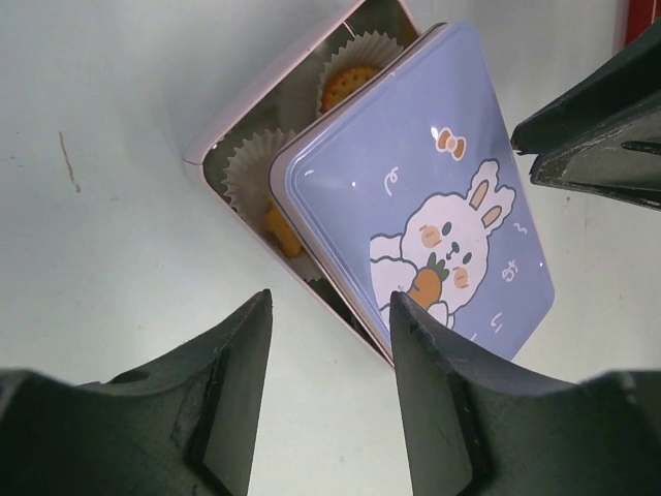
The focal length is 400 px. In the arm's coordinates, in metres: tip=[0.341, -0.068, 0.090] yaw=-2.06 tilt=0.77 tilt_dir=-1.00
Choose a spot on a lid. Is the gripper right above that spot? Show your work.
Lid: pixel (398, 190)
Where the gripper would land: (268, 254)
Offset right in the picture ≈ 0.044 m
Offset up in the picture ≈ 0.037 m
Picture right, in the arm's axes = (cos(yaw), sin(yaw)) = (cos(-2.06), sin(-2.06)) = (-0.470, -0.883)
Picture up, in the arm's axes = (-sin(yaw), cos(yaw)) = (0.883, -0.470)
Move = offset right · picture right + offset up · picture up = 0.044 · (-0.470, -0.883) + 0.037 · (0.883, -0.470) = (0.012, -0.056) m
New position = tip + move = (0.341, -0.068) + (0.012, -0.056) = (0.353, -0.124) m
Length of the move = √(0.012² + (-0.056)²) = 0.057 m
Lined up (within 0.02 m)? 0.057 ≥ 0.02, so no
